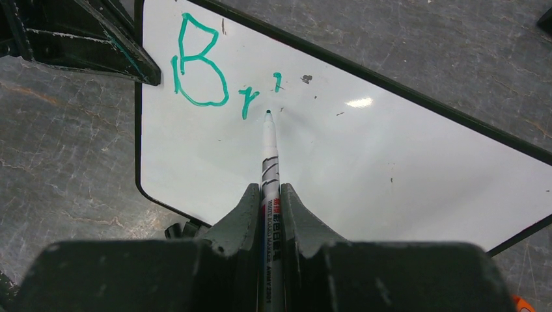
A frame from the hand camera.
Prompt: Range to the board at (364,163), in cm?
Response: 19.6 cm

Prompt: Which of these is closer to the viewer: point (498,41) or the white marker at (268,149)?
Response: the white marker at (268,149)

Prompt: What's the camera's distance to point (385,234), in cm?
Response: 22.9 cm

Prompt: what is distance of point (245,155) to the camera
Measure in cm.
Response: 22.2 cm

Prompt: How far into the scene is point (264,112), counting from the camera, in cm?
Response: 19.4 cm

